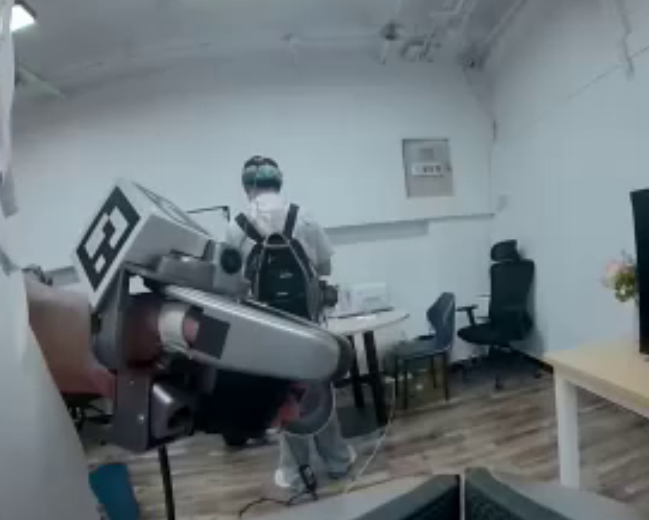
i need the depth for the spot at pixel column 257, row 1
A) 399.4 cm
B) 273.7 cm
B
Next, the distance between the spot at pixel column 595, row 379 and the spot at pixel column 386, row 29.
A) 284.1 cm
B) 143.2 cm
A
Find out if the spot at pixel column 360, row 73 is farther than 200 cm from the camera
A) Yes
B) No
A
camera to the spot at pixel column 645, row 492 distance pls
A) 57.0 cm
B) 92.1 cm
B
